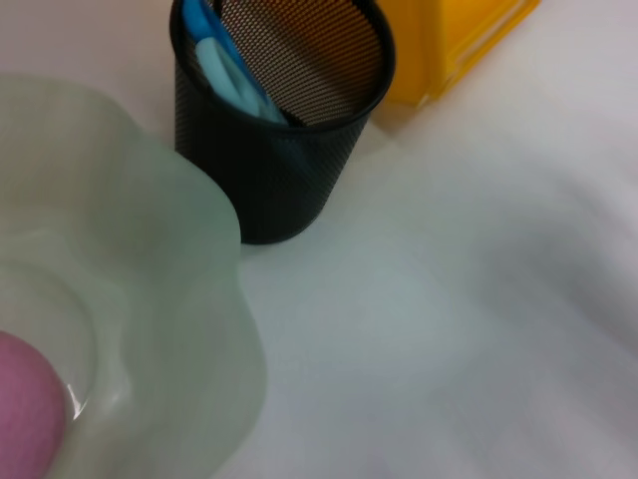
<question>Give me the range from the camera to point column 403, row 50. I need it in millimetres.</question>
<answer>That's 301 mm.</answer>
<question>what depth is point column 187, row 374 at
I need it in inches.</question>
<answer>Somewhere near 9.4 in.</answer>
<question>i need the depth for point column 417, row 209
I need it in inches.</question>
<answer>It's about 13.0 in away.</answer>
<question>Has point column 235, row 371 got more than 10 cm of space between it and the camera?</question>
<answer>Yes</answer>
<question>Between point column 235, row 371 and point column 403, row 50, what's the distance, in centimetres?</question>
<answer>Just about 17.7 cm.</answer>
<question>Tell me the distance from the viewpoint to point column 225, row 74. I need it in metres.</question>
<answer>0.211 m from the camera.</answer>
